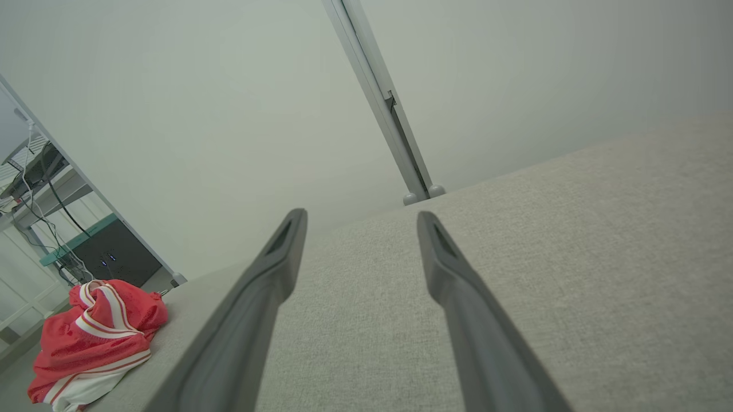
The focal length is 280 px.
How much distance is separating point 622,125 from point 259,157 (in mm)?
842

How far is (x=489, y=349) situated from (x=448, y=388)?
15.9 centimetres

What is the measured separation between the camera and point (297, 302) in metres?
0.333

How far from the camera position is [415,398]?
0.189m

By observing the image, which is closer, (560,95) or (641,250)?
(641,250)

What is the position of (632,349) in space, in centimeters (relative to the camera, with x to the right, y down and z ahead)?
(15.6, 8.6, 15.5)

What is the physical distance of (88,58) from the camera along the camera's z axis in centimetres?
69.9

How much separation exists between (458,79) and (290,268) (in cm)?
60.9

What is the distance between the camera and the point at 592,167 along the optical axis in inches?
12.49

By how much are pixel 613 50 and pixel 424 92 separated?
355 millimetres

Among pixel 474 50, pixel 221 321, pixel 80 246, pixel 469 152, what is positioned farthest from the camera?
pixel 80 246

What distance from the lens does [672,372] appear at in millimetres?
138

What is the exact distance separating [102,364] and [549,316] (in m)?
0.518

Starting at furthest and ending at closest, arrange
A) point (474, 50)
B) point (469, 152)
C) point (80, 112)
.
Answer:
point (80, 112)
point (469, 152)
point (474, 50)

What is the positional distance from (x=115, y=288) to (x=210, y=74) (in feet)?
1.657

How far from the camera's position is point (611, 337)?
16.5cm

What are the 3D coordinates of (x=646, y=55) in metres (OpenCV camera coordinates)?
(0.527, -0.277, 0.497)

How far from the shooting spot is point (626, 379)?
0.146 metres

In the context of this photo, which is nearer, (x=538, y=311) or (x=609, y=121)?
(x=538, y=311)

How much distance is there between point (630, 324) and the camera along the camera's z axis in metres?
0.166

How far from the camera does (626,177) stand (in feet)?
0.908

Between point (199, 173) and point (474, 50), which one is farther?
point (199, 173)

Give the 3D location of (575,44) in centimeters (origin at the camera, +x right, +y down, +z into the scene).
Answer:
(39.7, -29.9, 51.2)
